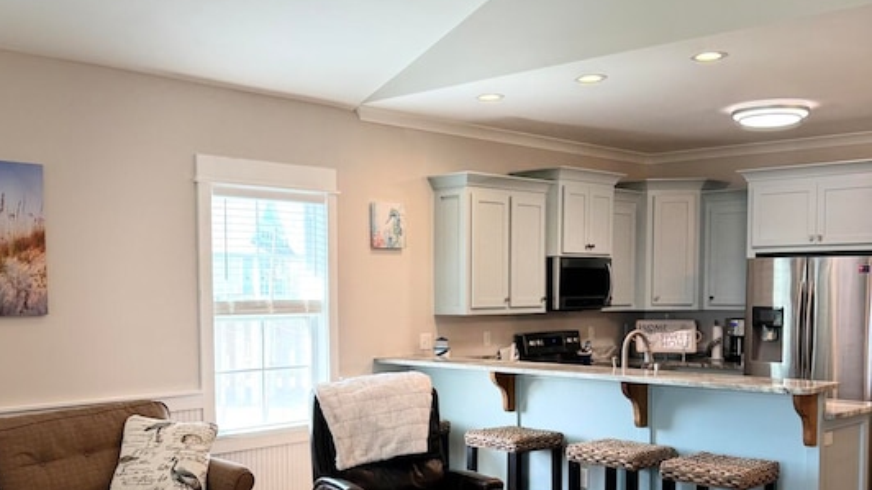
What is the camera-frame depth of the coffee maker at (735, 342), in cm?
776.2
